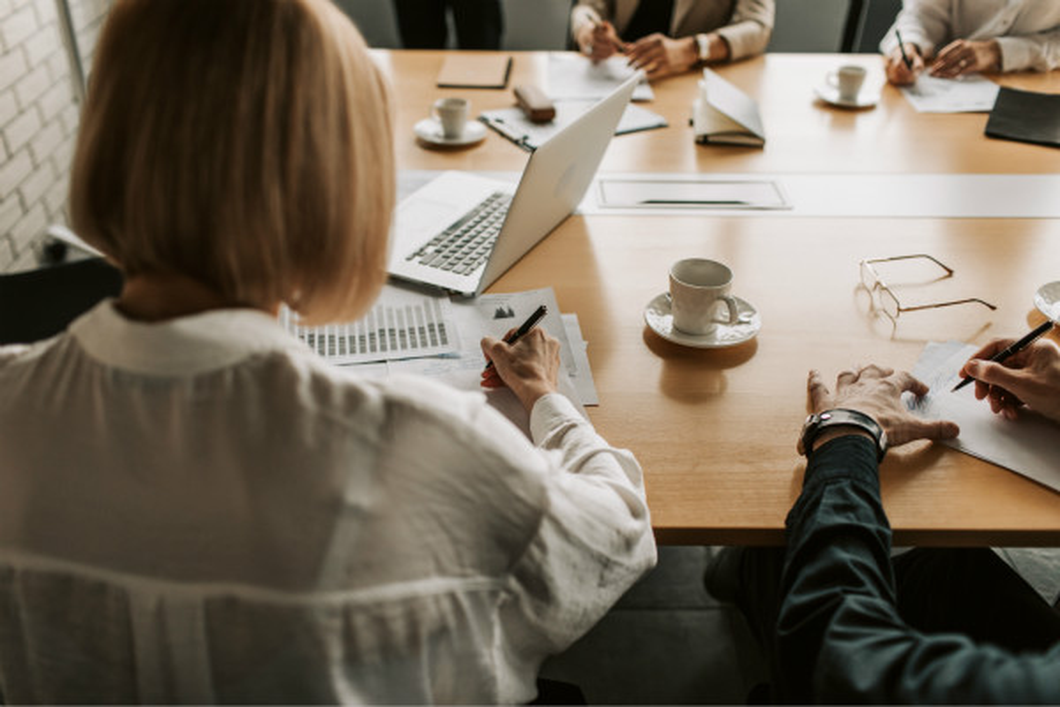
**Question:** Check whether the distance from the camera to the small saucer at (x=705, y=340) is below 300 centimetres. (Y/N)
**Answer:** Y

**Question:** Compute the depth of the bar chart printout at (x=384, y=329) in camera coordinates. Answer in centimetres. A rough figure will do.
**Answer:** About 144 centimetres from the camera.

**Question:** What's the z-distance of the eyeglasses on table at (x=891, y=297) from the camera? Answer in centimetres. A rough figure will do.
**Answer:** The eyeglasses on table at (x=891, y=297) sits about 150 centimetres away.

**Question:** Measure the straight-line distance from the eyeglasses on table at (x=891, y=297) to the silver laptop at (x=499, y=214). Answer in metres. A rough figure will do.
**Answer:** Close to 0.53 metres.

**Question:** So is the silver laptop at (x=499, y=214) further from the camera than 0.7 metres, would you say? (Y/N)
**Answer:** Y

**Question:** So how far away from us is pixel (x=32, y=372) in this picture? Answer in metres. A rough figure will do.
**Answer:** Close to 0.97 metres.

